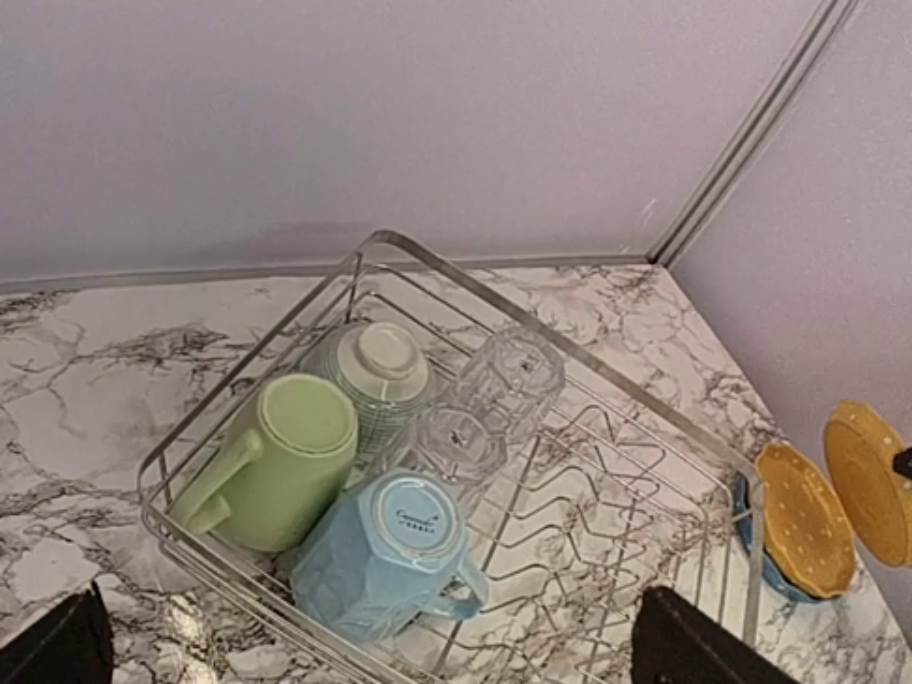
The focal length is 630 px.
Q: To reach the pale green cup from the image centre, should the gripper move towards or away from the image's left edge?
(A) towards (B) away from
A: A
Q: Cropping away the half of the image with the pale green cup, which half would be kept, left or right?
(A) right (B) left
A: A
